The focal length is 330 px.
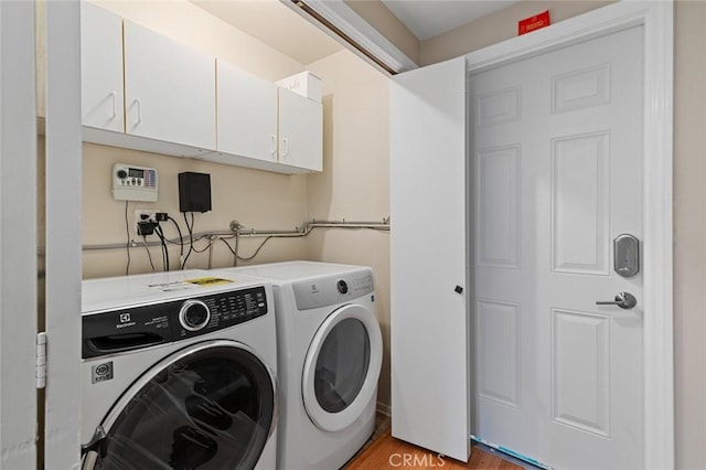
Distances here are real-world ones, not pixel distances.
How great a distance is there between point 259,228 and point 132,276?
803 millimetres

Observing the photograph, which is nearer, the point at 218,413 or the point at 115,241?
the point at 218,413

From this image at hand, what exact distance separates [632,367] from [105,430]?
192cm

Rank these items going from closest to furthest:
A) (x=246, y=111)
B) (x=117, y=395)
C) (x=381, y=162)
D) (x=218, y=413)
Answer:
(x=117, y=395) → (x=218, y=413) → (x=246, y=111) → (x=381, y=162)

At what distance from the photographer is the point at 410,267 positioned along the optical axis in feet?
6.03

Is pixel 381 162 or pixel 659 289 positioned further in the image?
pixel 381 162

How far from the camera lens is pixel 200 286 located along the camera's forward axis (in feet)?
4.14

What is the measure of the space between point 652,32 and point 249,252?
2197 mm

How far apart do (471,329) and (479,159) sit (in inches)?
36.8

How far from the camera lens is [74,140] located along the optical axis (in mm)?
474

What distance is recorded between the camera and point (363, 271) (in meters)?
1.82

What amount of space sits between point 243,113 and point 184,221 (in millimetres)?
665

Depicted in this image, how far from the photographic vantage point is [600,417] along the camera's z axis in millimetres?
1503

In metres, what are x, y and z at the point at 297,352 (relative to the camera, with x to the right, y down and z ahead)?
(-0.23, 0.49, 1.39)

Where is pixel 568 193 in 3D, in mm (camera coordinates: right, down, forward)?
(1004, -193, 1558)

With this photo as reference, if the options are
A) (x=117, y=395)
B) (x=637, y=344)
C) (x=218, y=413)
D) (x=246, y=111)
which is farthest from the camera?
(x=246, y=111)

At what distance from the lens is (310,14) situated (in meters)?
1.33

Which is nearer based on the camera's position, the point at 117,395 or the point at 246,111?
the point at 117,395

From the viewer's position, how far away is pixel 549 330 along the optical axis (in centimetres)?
162

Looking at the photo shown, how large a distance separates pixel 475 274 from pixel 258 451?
1.33m

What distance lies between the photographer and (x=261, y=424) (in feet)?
4.20

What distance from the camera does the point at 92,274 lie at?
59.5 inches

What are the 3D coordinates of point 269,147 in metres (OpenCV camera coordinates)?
(-0.48, -0.50, 1.91)
